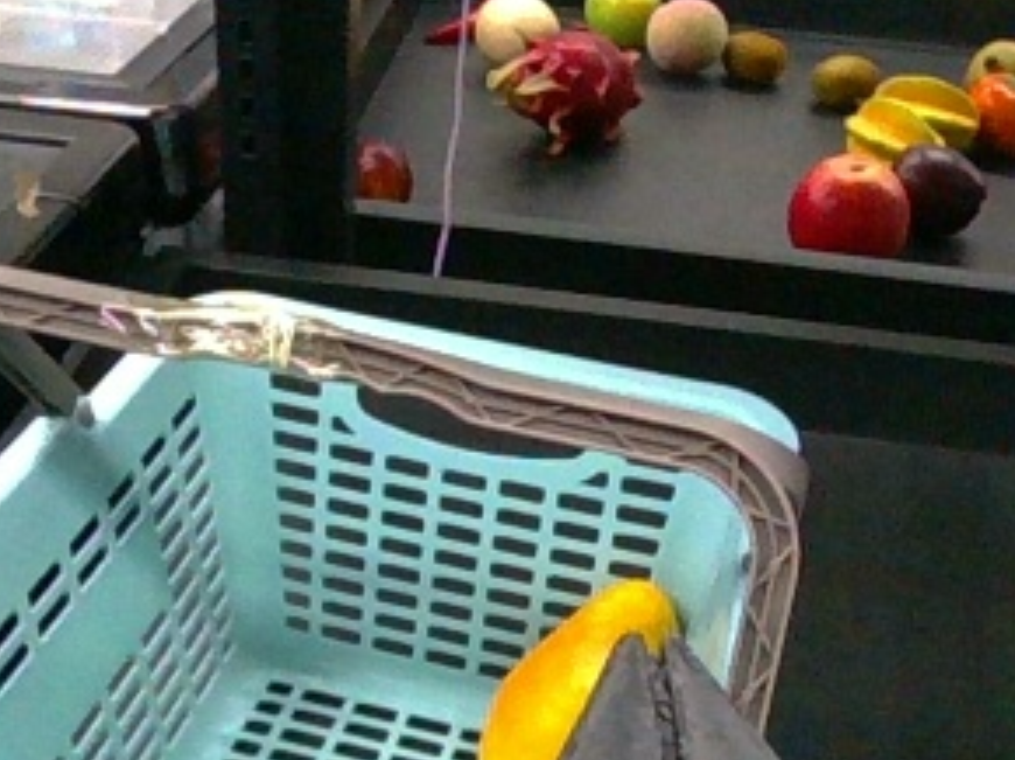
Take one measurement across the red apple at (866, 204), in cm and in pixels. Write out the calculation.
Real size ≈ 9.0 cm
Edges: (792, 204), (908, 204)
Size in the image = 908 − 792 = 116 px
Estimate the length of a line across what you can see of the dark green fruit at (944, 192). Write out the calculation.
Real size ≈ 7.6 cm
Edges: (933, 145), (955, 233)
Size in the image = √((955 − 933)² + (233 − 145)²) = 91 px
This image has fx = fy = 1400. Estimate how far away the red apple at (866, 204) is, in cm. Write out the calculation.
Distance from the camera = focal length × real size ÷ size in the image = 1400 × 9.0 ÷ 116 = 108.6 cm
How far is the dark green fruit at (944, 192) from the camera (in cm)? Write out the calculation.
Distance from the camera = focal length × real size ÷ size in the image = 1400 × 7.6 ÷ 91 = 116.9 cm
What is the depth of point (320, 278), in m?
0.920
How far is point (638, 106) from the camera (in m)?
1.331
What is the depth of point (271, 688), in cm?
70.1
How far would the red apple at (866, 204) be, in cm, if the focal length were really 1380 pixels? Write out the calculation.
Distance from the camera = focal length × real size ÷ size in the image = 1380 × 9.0 ÷ 116 = 107.1 cm
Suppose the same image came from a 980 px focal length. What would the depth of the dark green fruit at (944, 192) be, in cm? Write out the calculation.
Distance from the camera = focal length × real size ÷ size in the image = 980 × 7.6 ÷ 91 = 81.8 cm
